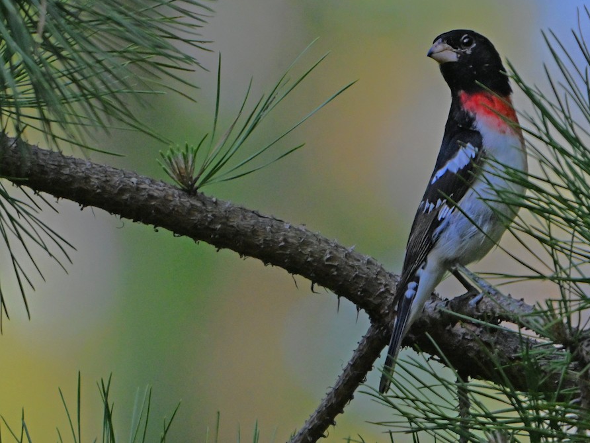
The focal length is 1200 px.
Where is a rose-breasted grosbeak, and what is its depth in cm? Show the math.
Pixel: (460, 179)
Opposite edges: (386, 389), (491, 46)
Apparent size = sqrt((491 - 386)^2 + (389 - 46)^2) = 359 px
Real size ≈ 18.3 cm
Depth = focal length * real size / apparent size = 1200 * 18.3 / 359 = 61.2 cm
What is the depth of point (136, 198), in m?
0.464
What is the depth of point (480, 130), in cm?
62.4
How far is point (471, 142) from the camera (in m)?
0.623
